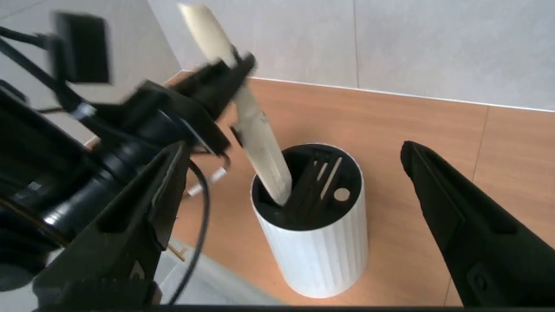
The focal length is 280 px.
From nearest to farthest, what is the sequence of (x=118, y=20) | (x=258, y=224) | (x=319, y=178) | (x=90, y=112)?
(x=90, y=112), (x=319, y=178), (x=258, y=224), (x=118, y=20)

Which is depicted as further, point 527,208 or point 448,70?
point 448,70

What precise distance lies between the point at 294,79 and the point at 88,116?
0.69m

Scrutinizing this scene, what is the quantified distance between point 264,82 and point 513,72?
635mm

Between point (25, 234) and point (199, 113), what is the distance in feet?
0.60

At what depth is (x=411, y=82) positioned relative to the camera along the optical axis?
67.4 cm

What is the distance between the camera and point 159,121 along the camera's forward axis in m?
0.24

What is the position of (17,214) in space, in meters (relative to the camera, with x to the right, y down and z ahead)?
(-0.212, 0.048, 0.231)

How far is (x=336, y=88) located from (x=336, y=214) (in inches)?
20.74

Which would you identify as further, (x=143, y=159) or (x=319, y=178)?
(x=319, y=178)

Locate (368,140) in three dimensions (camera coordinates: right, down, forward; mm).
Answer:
(206, -33, 637)

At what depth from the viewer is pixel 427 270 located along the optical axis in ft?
1.35

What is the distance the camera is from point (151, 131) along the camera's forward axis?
0.795 ft

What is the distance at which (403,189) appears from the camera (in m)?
0.52

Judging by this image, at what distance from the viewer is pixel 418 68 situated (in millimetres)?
641

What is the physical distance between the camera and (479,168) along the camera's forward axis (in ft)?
1.69

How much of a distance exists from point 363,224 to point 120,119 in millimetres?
319

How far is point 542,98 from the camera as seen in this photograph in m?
0.56

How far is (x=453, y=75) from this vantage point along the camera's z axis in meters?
0.61

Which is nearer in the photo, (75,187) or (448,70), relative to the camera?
(75,187)

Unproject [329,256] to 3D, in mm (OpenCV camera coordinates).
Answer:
(68, 128, 361)

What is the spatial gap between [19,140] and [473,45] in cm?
70.8

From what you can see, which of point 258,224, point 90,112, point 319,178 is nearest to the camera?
point 90,112
